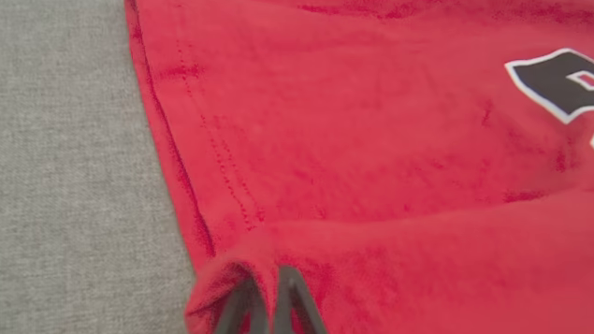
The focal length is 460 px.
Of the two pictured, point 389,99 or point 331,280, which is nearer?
point 331,280

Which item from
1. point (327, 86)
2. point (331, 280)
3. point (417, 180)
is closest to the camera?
point (331, 280)

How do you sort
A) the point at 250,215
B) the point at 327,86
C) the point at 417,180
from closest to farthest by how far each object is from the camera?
the point at 250,215 < the point at 417,180 < the point at 327,86

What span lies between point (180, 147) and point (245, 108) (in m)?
0.030

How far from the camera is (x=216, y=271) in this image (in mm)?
98

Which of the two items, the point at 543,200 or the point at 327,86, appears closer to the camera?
the point at 543,200

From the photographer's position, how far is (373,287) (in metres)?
0.111

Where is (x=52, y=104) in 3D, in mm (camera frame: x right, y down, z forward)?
(-84, -22, 159)

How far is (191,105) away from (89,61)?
47 millimetres

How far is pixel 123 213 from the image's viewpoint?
0.135 m

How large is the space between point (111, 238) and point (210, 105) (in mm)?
60

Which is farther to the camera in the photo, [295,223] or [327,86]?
[327,86]

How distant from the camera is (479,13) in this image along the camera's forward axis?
0.227 meters

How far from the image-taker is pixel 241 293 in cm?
8.9

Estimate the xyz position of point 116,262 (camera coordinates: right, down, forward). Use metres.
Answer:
(-0.051, 0.026, 0.124)

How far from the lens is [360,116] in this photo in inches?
6.94

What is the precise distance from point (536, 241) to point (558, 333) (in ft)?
0.082

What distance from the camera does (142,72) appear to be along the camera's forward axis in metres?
0.175

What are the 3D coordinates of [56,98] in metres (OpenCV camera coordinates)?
(-0.084, -0.024, 0.161)

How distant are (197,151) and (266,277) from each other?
69 mm

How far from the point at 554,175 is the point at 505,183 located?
17mm

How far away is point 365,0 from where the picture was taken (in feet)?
0.714

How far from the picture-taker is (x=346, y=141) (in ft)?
0.547
